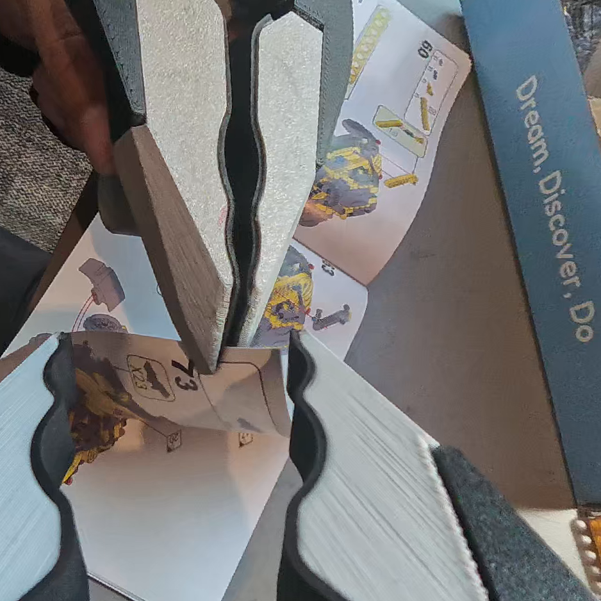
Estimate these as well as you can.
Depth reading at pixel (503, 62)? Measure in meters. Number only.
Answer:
0.361
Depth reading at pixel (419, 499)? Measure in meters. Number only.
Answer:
0.085
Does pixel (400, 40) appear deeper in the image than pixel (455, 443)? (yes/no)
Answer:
Yes
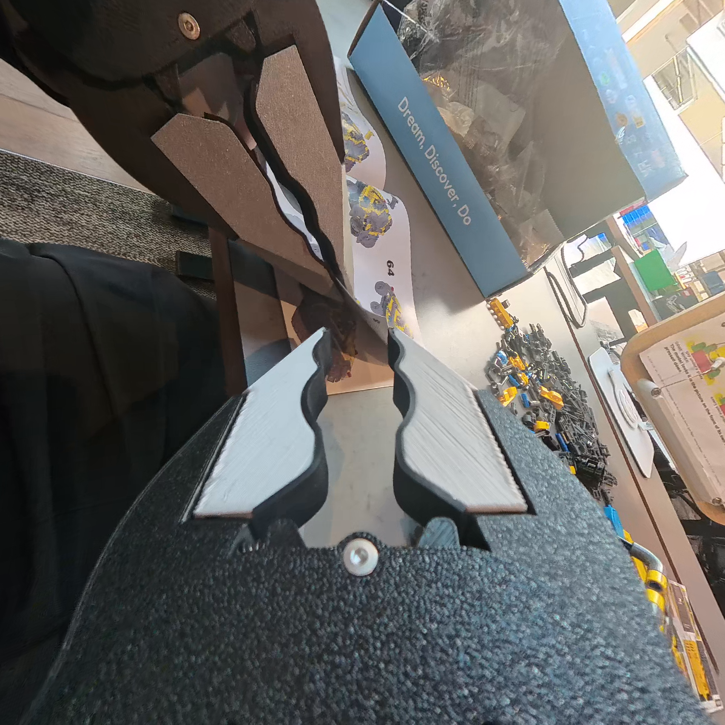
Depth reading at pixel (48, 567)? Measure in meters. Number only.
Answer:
0.149
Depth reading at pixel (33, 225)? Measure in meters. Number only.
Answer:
0.671
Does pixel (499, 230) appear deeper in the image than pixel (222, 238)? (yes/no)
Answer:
Yes
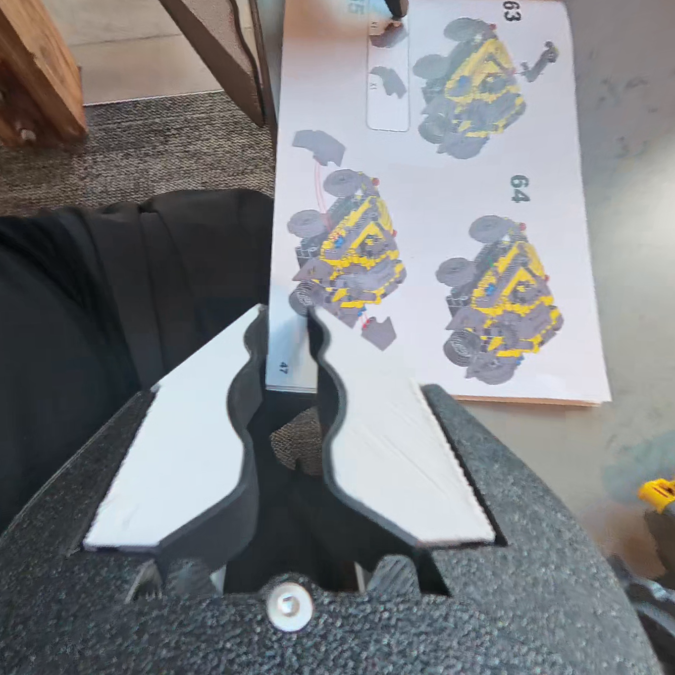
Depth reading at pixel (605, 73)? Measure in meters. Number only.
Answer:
0.199
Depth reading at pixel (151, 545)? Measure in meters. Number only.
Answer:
0.058
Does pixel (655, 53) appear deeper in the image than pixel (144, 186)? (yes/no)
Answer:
No
